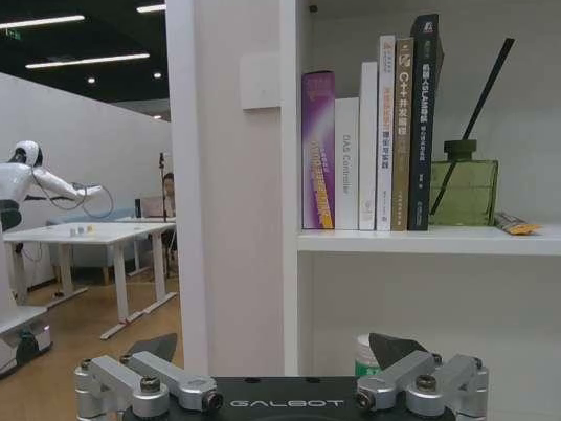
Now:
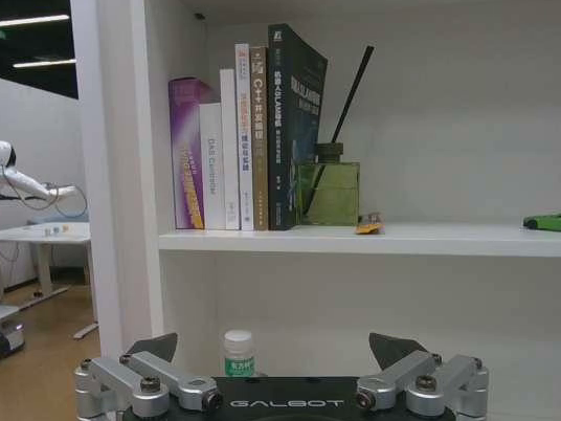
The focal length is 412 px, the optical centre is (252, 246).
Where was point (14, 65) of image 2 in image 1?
[26, 66]
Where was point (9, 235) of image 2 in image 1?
[35, 235]
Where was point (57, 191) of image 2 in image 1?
[85, 191]
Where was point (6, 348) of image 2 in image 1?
[35, 349]
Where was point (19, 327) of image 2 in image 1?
[47, 327]
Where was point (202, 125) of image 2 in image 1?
[337, 121]
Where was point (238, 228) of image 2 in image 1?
[372, 229]
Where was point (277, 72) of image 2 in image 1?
[426, 65]
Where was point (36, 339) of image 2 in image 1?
[62, 340]
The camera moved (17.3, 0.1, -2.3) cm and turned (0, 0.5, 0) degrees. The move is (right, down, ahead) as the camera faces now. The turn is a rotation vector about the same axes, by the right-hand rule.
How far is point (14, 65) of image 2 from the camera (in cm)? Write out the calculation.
Same point in image 1: (26, 66)
Lens distortion: small
With the camera's turn undone = (26, 66) rotated by (0, -0.5, 0) degrees = (21, 65)
Parallax in x = 21 - 14 = 7 px, too small to triangulate
Depth ≈ 555.4 cm
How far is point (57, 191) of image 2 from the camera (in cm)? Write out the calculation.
Same point in image 1: (85, 191)
Lens distortion: small
With the camera's turn undone = (85, 191) rotated by (0, -0.5, 0) degrees = (81, 191)
Parallax in x = 81 - 57 = 24 px
Pixels from centre = 81 - 252 = -171 px
Depth = (focal length × move right - pixels from centre × move ahead) / parallax = (412 × 17.3 - (-171) × (-2.3)) / 24 = (7127.6 - 393.3) / 24 = 6734.3 / 24 = 280.6 cm
